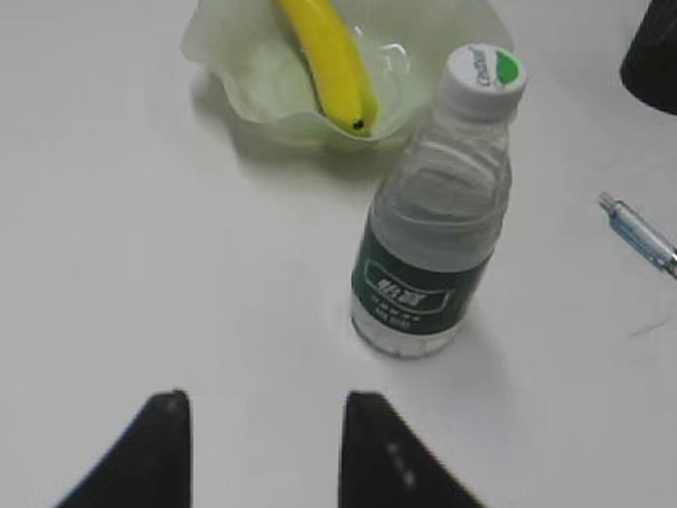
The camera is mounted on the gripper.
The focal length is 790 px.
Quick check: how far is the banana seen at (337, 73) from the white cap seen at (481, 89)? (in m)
0.211
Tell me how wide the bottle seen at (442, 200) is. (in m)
0.053
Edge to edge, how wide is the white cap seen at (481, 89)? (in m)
0.030
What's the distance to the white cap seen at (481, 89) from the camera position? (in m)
0.295
